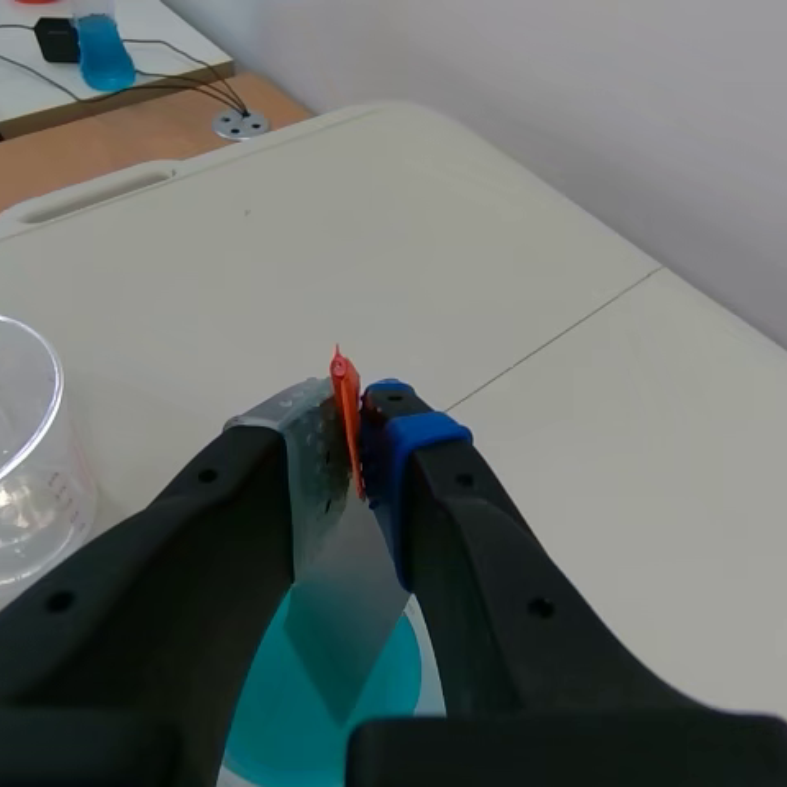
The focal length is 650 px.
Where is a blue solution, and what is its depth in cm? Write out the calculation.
Pixel: (107, 69)
Opposite edges: (81, 57), (125, 48)
Size in pixels = sqrt((125 - 81)^2 + (57 - 48)^2) = 45 px
Actual size: about 5.6 cm
Depth = focal length * actual size / size in pixels = 650 * 5.6 / 45 = 80.9 cm
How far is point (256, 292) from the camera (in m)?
0.378
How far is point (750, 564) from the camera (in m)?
0.304
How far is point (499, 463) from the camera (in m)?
0.324
